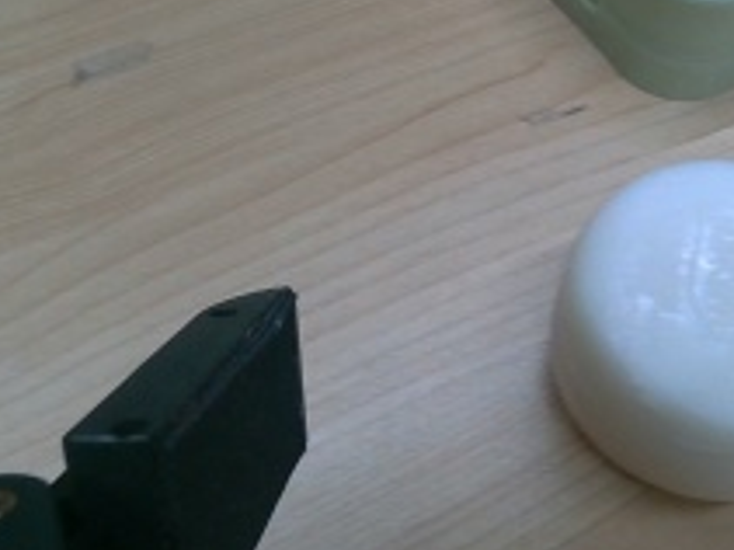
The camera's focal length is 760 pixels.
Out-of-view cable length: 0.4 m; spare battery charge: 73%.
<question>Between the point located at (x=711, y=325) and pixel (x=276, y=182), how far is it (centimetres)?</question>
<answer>Estimated: 11.6cm.</answer>
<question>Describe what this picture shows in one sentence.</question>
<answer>A black gripper finger reaches in over a light wooden surface, with a glossy white rounded object on the right and part of a green object in the top right corner.</answer>
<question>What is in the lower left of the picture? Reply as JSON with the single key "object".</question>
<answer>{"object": "black gripper finger"}</answer>
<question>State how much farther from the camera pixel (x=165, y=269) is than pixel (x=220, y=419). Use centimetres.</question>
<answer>That's about 11.2cm.</answer>
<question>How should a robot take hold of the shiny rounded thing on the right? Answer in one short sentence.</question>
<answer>Grip it gently and firmly from its sides, since its smooth, curved top could slip.</answer>
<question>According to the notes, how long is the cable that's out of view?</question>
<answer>0.4 m</answer>
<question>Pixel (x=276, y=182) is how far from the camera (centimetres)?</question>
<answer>About 20.0cm from the camera.</answer>
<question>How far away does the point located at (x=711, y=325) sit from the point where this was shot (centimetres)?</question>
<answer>Maybe 12.6cm.</answer>
